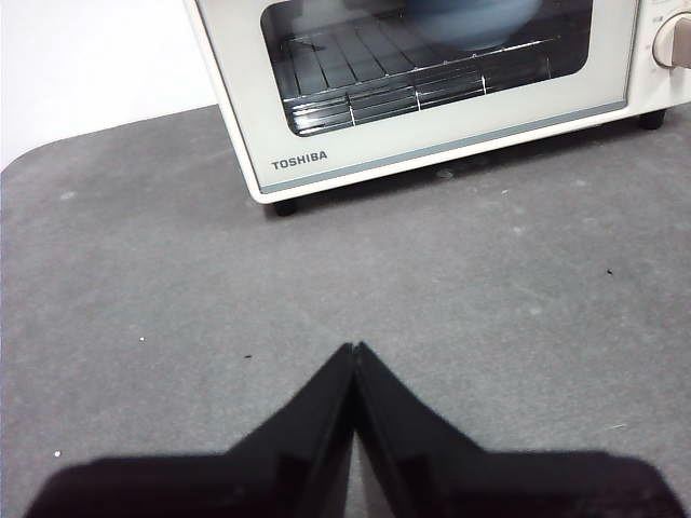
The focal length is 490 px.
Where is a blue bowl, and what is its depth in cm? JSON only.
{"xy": [461, 24], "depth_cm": 33.0}
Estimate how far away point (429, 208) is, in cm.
37.6
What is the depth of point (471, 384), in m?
0.241
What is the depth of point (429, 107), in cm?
35.6
